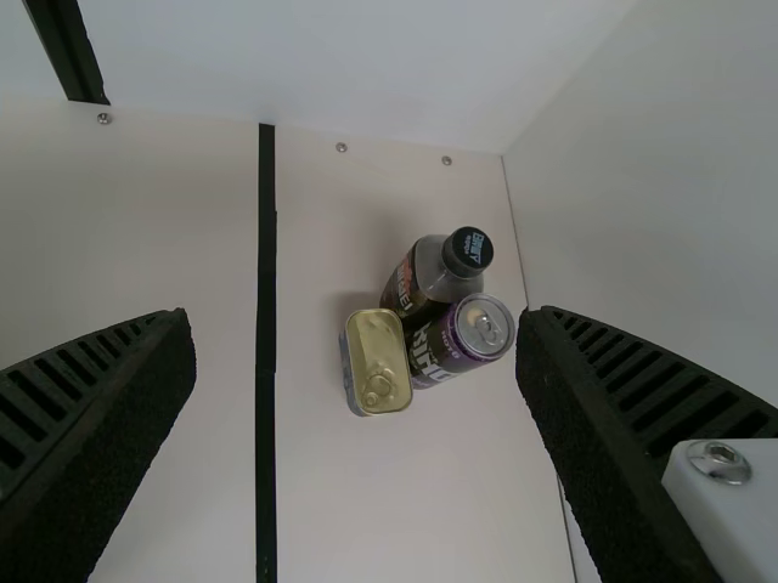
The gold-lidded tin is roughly 6 cm across.
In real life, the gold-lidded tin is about 10 cm long.
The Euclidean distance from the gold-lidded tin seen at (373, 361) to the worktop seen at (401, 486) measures 13 cm.
